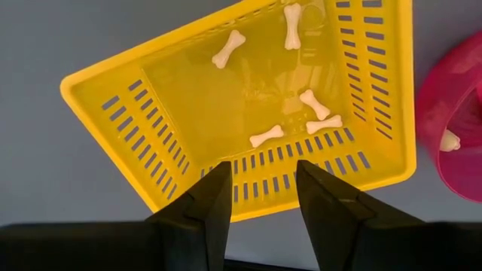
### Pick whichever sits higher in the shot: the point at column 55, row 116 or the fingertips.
the point at column 55, row 116

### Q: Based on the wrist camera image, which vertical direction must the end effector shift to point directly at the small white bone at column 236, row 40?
up

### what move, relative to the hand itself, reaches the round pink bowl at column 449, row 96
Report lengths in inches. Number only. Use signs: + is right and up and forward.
[4.1, 1.1, 1.5]

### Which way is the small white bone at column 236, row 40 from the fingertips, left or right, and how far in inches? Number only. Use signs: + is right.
-0.5

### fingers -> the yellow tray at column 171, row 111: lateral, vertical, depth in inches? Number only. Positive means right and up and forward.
[-2.4, 0.4, 3.0]

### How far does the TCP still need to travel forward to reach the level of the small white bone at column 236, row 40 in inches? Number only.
2.5

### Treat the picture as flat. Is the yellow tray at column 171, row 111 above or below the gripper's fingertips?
above

